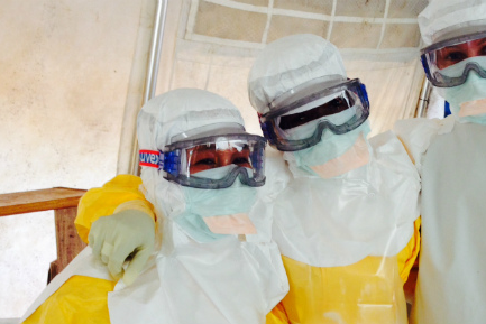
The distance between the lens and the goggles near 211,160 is 4 feet.
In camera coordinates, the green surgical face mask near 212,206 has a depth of 4 feet.
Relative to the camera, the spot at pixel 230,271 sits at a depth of 4 feet.
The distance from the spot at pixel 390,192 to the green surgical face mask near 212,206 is 1 foot.
